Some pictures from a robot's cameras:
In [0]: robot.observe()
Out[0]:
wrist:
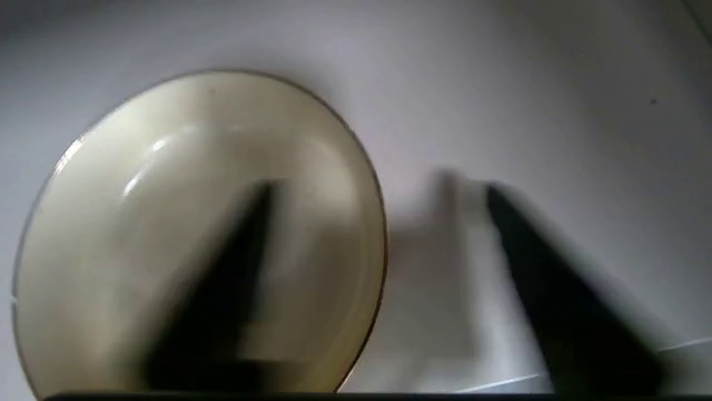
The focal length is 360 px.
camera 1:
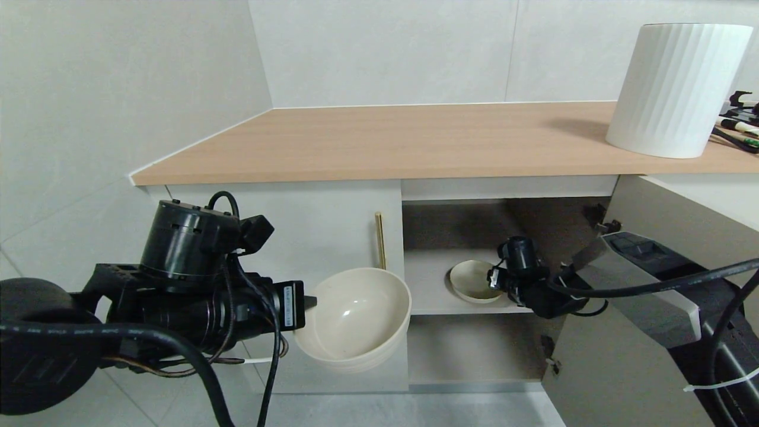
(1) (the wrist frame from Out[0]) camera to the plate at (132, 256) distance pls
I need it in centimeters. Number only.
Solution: 16.1
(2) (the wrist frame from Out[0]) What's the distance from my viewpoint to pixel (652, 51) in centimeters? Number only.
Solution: 15.2
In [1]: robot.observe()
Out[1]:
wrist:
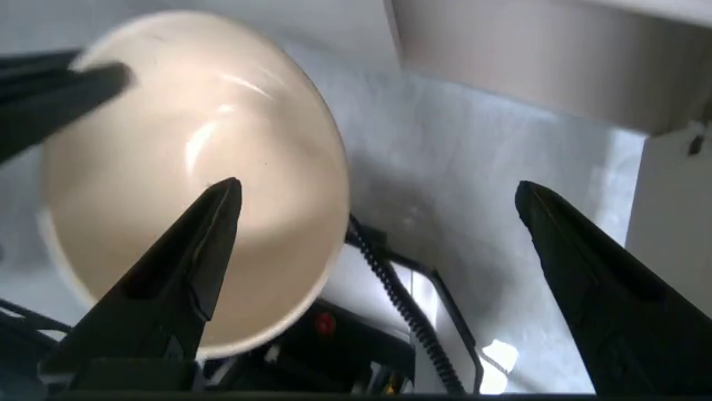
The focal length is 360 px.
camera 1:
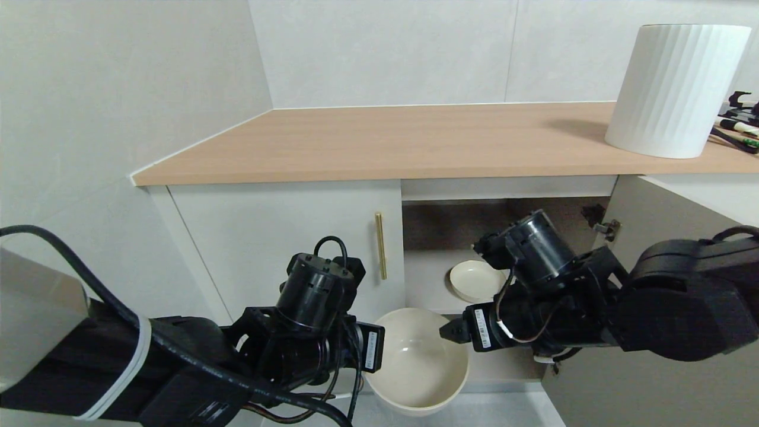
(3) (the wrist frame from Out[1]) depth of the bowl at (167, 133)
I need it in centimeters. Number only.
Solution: 21.2
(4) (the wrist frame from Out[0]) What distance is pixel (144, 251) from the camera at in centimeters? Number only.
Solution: 16.2
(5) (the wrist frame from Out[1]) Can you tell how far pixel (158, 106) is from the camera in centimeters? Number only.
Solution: 20.2
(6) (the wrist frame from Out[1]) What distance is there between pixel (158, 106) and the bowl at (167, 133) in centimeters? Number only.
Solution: 1.6
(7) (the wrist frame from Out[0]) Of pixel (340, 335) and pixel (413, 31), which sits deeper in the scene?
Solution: pixel (413, 31)
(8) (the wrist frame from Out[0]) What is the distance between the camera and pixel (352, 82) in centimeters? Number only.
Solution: 17.2
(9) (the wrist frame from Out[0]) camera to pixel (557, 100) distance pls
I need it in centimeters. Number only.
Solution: 15.6
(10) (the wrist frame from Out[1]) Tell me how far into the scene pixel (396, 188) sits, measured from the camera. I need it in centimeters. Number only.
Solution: 72.8
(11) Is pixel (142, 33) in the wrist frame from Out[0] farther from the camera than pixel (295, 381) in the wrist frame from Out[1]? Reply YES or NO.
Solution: NO
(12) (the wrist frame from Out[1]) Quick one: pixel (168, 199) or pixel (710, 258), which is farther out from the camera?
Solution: pixel (710, 258)
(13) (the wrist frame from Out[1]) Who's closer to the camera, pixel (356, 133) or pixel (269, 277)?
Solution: pixel (269, 277)
